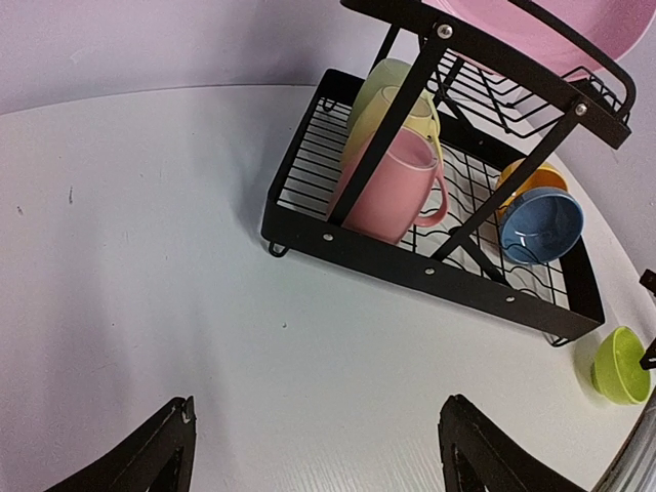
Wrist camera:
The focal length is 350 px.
### Measure the sideways offset of the dish rack located at 525,296 from the jaws. Round it.
right 20 cm

### Along the approach vector, what's the offset from the TCP to the yellow mug located at 545,176? Round it.
32 cm

### Tell me the sideways distance I'd have to cover to line up with the yellow mug located at 545,176. Round it.
right 29 cm

### Need to know: does aligning with the pink mug located at 393,199 require a leftward move of the jaws?
no

### In image terms, is the blue bowl located at 540,228 left of the end effector?
no

### What's the approach distance from the fingertips to the pink mug located at 393,199? Round it.
20 cm

